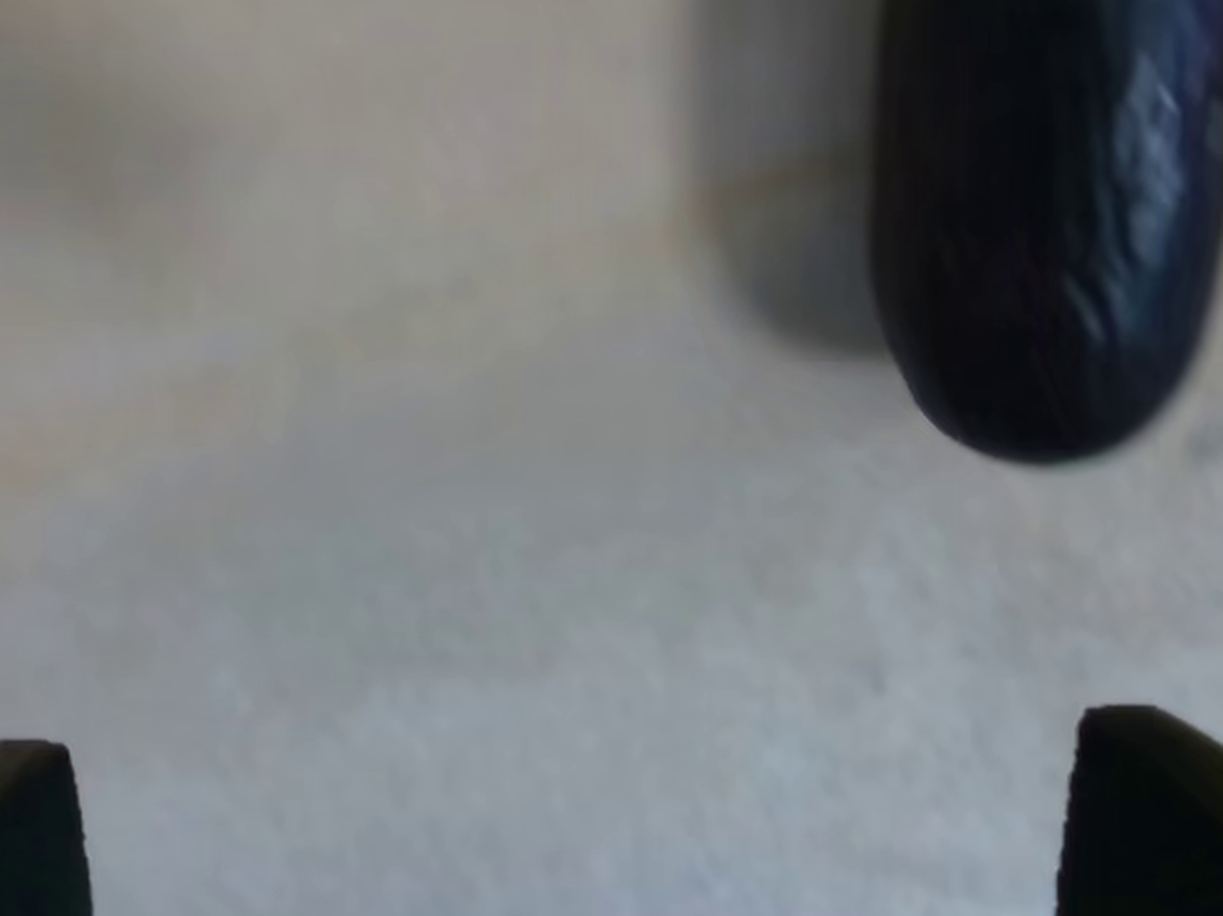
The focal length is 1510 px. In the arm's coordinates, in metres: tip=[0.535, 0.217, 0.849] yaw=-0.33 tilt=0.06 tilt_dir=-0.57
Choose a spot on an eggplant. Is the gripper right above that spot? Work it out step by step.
Eggplant: at (1063, 45)
Where the gripper would land: (498, 359)
Offset right in the image ≈ 0.062 m
Offset up in the image ≈ 0.048 m
Image right, in the arm's axes = (cos(yaw), sin(yaw)) = (cos(-0.33), sin(-0.33)) = (0.946, -0.324)
Image up, in the arm's axes = (-sin(yaw), cos(yaw)) = (0.324, 0.946)
Move = offset right × image right + offset up × image up = 0.062 × (0.946, -0.324) + 0.048 × (0.324, 0.946) = (0.074, 0.025) m
Target = tip + move = (0.535, 0.217) + (0.074, 0.025) = (0.609, 0.242) m
Length of the move = √(0.074² + 0.025²) = 0.078 m
Lined up (within 0.02 m)? 0.078 ≥ 0.02, so no
